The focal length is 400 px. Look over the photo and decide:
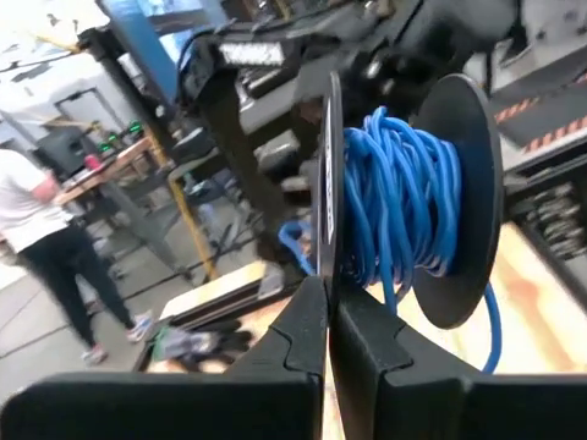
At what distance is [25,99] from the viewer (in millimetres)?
4336

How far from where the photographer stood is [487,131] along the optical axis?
0.100 metres

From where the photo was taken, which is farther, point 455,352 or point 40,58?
point 40,58

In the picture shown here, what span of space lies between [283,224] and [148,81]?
49.8cm

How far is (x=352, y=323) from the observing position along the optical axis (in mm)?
75

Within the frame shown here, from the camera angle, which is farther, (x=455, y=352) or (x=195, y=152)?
(x=195, y=152)

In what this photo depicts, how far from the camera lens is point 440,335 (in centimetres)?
50.1

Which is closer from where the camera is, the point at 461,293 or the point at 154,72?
the point at 461,293

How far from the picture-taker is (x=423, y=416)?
1.86 inches

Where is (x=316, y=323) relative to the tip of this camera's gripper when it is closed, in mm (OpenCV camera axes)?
(-6, -1, -37)

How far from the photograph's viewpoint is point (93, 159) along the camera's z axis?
9.775 feet

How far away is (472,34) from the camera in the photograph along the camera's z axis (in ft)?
0.906

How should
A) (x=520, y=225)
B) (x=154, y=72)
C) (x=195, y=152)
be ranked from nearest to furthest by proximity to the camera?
(x=520, y=225) < (x=154, y=72) < (x=195, y=152)

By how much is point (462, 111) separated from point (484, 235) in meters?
0.037

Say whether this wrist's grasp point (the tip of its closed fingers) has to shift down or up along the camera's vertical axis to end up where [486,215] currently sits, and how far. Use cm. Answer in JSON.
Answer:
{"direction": "up", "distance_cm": 2.1}

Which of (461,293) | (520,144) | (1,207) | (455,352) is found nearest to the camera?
(461,293)

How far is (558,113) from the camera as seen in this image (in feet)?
6.905

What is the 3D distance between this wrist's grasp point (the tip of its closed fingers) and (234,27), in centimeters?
41.5

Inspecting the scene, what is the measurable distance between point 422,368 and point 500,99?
3008mm

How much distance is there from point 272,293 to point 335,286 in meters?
0.664

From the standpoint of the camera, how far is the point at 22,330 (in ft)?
12.623

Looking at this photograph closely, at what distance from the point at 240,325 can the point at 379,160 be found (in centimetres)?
67.0

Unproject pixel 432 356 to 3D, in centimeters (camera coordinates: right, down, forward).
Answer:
(2.2, 2.1, 6.1)

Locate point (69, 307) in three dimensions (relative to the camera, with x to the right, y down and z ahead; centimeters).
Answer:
(-149.9, 58.5, 262.2)

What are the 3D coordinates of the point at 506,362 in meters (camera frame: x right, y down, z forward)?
(0.233, 0.156, 0.427)

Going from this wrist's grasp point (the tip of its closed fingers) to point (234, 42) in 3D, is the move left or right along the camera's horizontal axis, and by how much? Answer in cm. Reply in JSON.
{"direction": "left", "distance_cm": 7.4}

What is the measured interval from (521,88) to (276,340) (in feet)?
9.969
